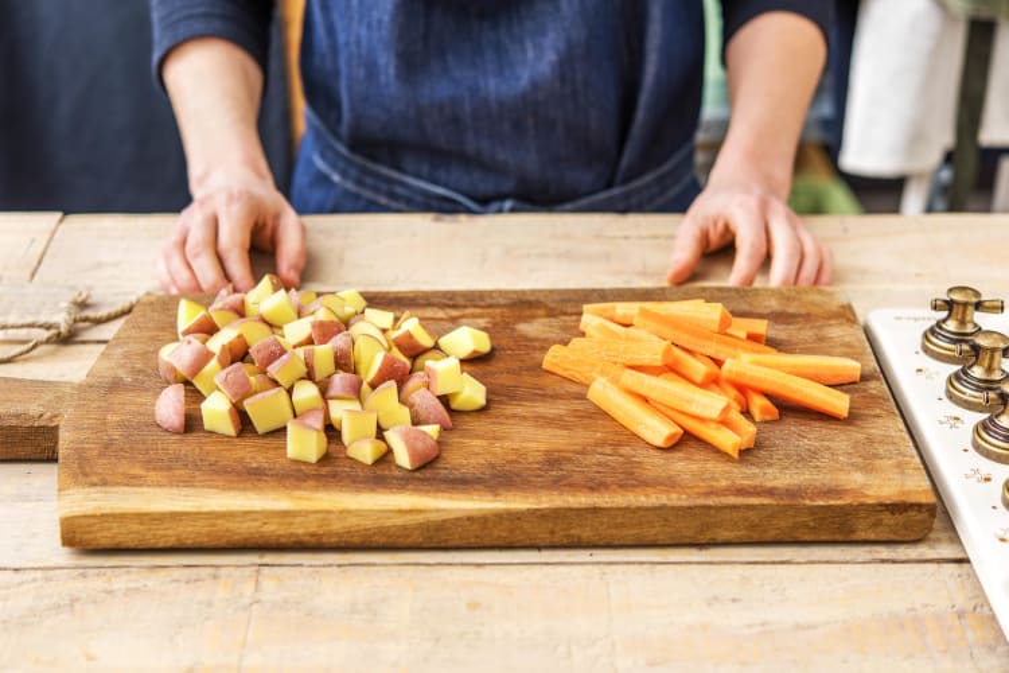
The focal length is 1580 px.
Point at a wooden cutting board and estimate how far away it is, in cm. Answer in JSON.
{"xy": [497, 456], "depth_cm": 89.5}
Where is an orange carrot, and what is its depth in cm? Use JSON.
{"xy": [696, 337], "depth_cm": 98.4}
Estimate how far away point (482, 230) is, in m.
1.19
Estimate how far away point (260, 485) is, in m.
0.87
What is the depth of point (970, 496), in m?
0.87
